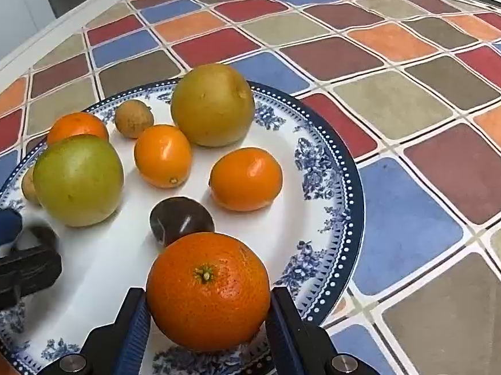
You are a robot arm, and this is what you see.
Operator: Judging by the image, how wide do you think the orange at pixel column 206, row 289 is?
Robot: 3.9 cm
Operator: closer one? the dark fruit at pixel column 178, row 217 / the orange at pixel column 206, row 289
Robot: The orange
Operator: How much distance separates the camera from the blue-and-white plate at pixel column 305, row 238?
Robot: 15.2 cm
